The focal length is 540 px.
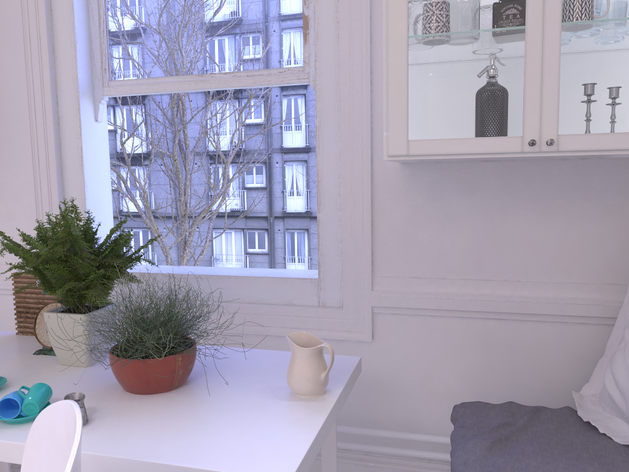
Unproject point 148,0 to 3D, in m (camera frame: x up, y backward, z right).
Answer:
(0.98, -2.26, -0.69)

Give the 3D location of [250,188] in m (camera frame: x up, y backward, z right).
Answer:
(0.49, -5.65, -0.66)

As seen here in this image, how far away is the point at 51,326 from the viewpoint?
65.7 inches

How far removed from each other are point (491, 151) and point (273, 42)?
1.08 meters

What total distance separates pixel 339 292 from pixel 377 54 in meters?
0.87

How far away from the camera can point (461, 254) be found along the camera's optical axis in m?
1.89

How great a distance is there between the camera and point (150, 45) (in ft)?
7.49

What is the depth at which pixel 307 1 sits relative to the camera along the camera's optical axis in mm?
2080

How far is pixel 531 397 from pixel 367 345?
0.59 metres

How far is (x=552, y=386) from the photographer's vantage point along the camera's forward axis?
6.10 feet

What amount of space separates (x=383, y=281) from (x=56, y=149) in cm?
148

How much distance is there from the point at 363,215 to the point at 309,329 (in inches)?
19.0

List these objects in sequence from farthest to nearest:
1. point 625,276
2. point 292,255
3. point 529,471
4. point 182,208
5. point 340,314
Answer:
point 292,255 → point 182,208 → point 340,314 → point 625,276 → point 529,471

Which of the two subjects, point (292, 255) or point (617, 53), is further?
point (292, 255)

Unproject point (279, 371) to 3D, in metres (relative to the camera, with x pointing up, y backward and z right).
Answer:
(-0.40, -1.62, -0.10)

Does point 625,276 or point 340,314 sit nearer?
point 625,276

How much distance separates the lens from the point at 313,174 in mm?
5453

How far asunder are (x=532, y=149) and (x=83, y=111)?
1802 millimetres

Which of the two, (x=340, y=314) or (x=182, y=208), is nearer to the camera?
(x=340, y=314)

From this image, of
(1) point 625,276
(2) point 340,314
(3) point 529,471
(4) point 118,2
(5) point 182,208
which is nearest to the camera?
(3) point 529,471

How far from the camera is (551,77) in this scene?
140 cm

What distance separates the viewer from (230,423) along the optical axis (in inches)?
50.4

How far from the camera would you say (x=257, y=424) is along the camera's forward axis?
4.18 feet
